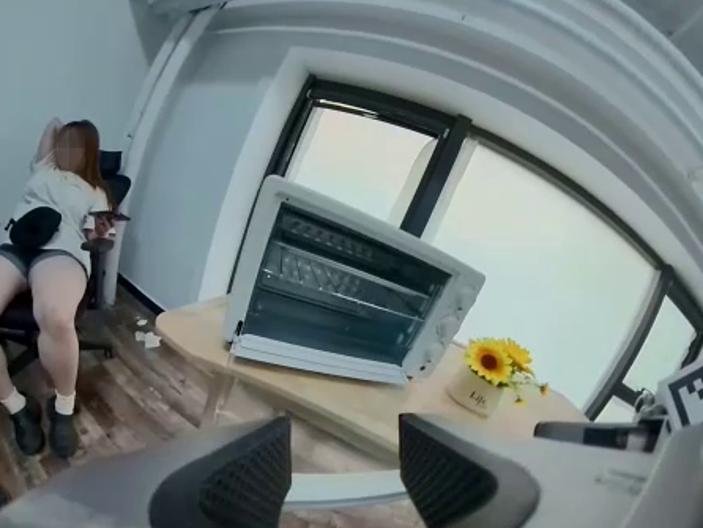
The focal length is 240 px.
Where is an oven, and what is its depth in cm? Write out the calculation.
Position in the image: (352, 297)
Edge pixels: (315, 370), (378, 221)
Span in pixels = √((378 − 315)² + (370 − 221)²) = 162 px
Physical span ≈ 25.5 cm
Depth = focal length × physical span / span in pixels = 240 × 25.5 / 162 = 37.8 cm
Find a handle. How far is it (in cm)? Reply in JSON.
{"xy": [344, 487], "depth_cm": 21.2}
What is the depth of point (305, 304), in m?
0.382
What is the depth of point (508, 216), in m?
1.057
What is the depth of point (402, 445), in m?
0.102
